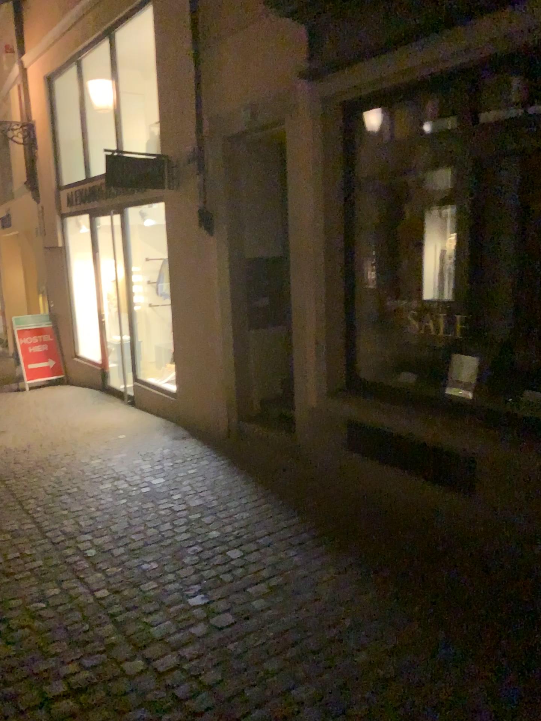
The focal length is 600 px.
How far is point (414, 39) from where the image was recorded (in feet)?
11.2

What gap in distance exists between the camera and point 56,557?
3.53 meters

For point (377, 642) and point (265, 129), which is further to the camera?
point (265, 129)

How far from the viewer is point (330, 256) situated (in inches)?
171

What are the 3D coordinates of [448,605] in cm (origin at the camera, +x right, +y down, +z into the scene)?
(81, 115, 271)

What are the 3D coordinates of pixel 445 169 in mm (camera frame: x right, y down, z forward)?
(1099, -1148, 3748)

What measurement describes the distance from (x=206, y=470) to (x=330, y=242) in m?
2.08

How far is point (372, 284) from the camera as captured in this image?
4617 mm

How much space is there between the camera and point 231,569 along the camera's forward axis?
10.6 ft

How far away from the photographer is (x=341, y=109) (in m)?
4.09

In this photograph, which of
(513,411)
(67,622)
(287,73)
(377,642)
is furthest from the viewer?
(287,73)

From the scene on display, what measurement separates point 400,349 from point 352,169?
1365 millimetres

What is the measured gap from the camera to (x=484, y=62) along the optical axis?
327 centimetres

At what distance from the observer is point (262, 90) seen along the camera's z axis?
458 centimetres

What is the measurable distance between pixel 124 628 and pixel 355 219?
3.19 meters

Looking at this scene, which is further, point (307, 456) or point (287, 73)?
point (307, 456)

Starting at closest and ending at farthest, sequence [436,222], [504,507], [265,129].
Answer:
[504,507] → [436,222] → [265,129]

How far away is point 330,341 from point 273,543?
63.1 inches

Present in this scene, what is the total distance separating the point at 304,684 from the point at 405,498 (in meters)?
1.83

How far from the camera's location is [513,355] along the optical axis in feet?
12.5

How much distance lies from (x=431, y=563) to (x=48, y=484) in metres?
3.08

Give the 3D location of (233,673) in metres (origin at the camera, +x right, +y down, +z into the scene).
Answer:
(-0.14, 1.29, 2.41)

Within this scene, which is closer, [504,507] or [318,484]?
[504,507]
